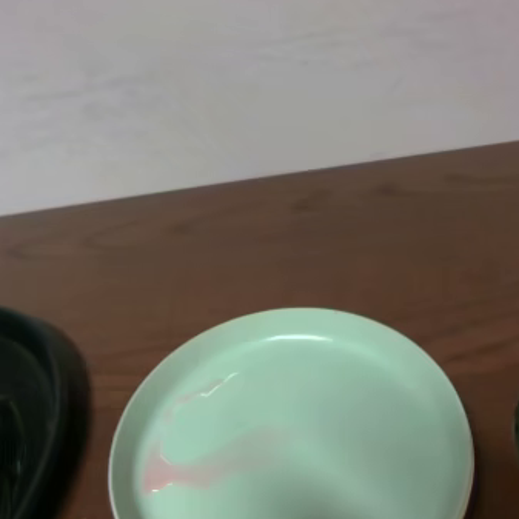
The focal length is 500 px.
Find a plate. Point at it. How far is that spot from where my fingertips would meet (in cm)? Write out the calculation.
Where the fingertips would meet: at (253, 431), depth ≈ 9.5 cm
Plate: at (294, 421), depth ≈ 29.1 cm
Ahead = object depth − fingertip depth = 29.1 − 9.5 = 19.6 cm
Right of the fingertips ≈ 2.4 cm
Down from the fingertips ≈ 6.7 cm
Distance = √(ahead² + right² + down²) = √(19.6² + 2.4² + 6.7²) = 20.9 cm
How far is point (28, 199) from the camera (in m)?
0.646
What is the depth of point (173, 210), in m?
0.586
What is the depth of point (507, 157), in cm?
56.0
